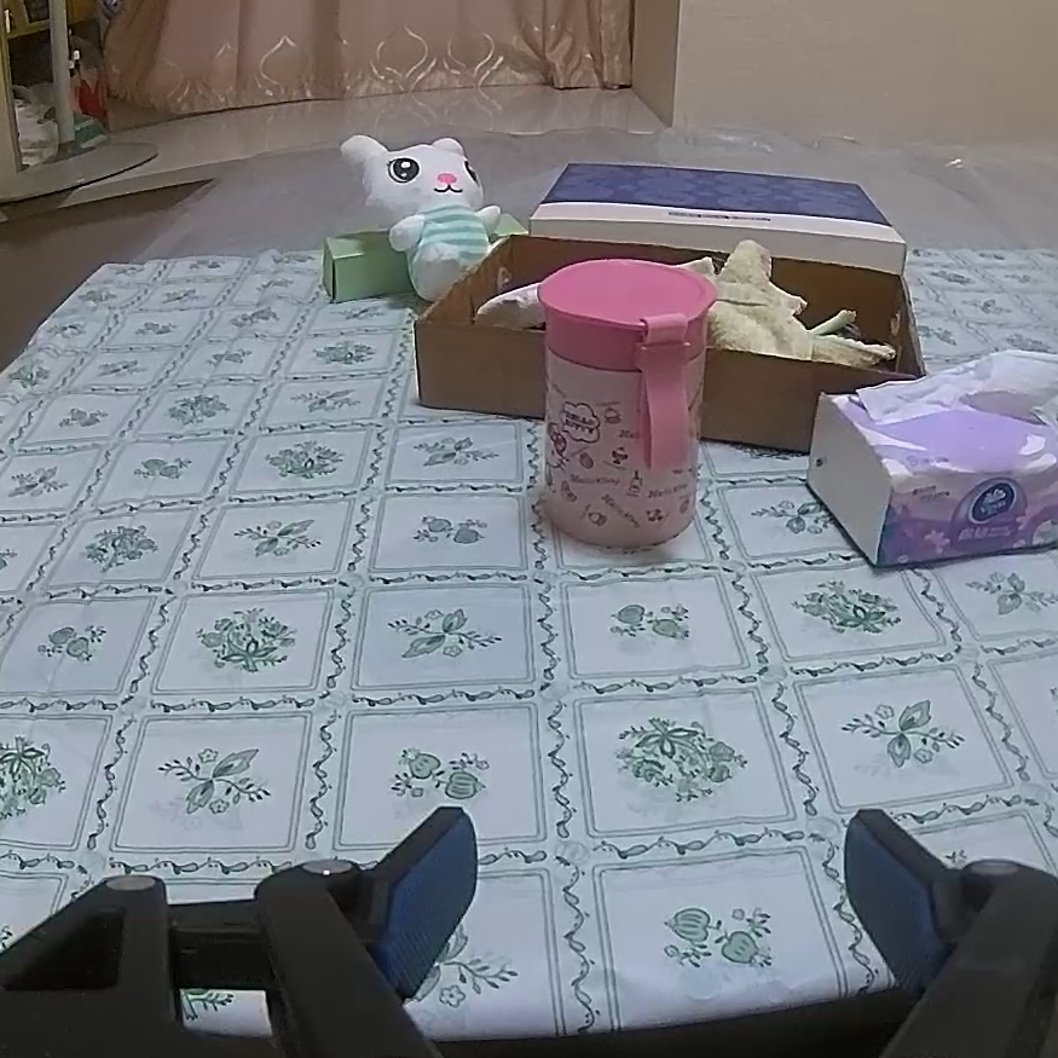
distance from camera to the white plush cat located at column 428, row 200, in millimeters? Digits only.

717

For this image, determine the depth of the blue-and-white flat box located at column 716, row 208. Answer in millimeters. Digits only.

845

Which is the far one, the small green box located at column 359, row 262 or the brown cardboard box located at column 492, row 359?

small green box

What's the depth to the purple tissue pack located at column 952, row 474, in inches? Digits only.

17.9

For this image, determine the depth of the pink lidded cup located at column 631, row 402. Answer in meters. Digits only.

0.441

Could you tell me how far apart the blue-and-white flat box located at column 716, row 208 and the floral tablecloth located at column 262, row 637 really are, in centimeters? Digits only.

64.9

